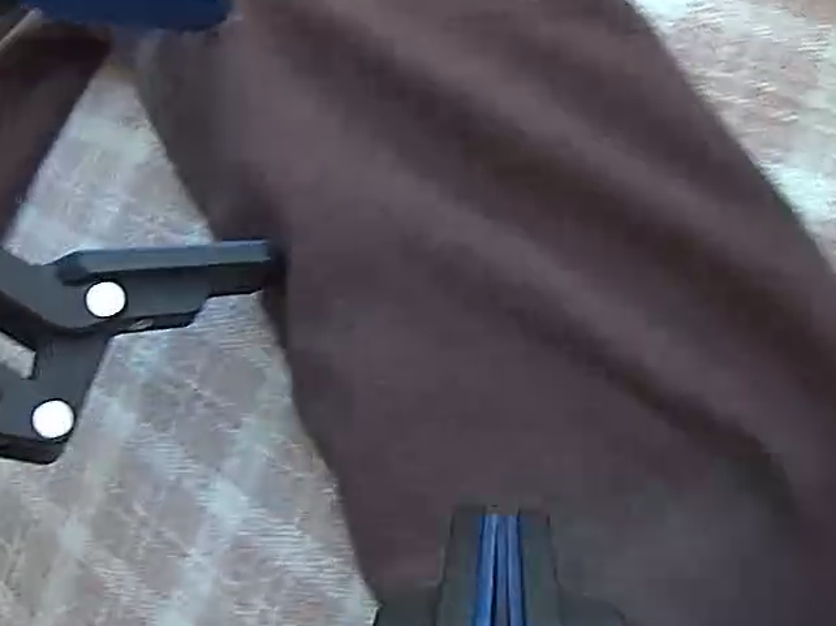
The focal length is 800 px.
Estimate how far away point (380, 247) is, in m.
0.15
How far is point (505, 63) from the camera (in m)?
0.15
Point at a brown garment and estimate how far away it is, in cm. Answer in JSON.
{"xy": [547, 290], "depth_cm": 13.4}
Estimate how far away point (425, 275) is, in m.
0.14
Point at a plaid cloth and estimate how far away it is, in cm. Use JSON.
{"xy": [163, 578], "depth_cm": 16.3}
